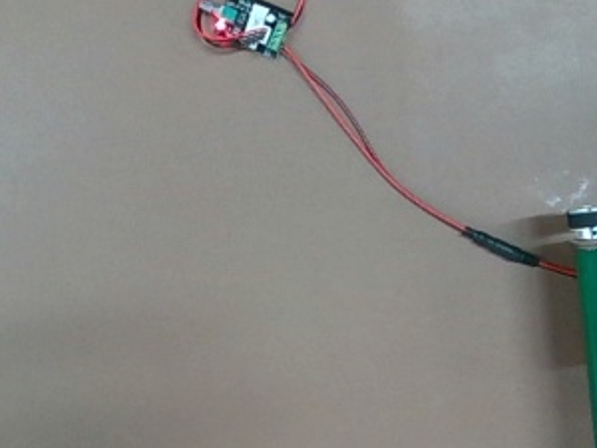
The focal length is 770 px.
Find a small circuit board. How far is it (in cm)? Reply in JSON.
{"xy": [267, 22], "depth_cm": 54.7}
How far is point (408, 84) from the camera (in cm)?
56.0
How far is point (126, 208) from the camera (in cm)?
58.0
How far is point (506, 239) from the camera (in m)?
0.57
